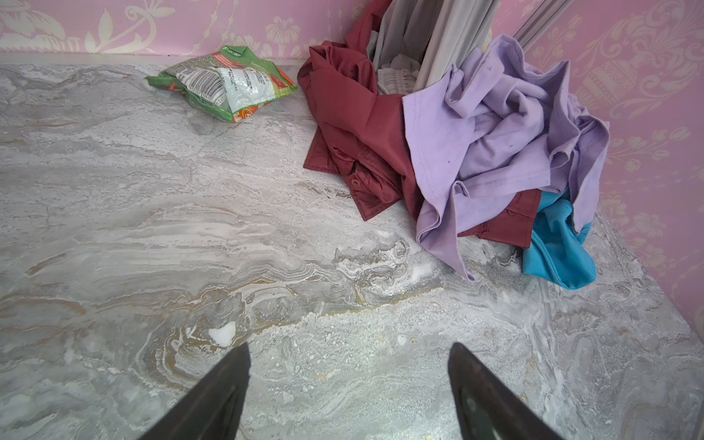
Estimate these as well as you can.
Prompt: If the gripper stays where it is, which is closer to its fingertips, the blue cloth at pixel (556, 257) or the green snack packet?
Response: The green snack packet.

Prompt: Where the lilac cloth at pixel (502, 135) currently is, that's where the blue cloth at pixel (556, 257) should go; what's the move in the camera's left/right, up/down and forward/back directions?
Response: Left: 12.0 centimetres; up: 14.8 centimetres; back: 6.6 centimetres.

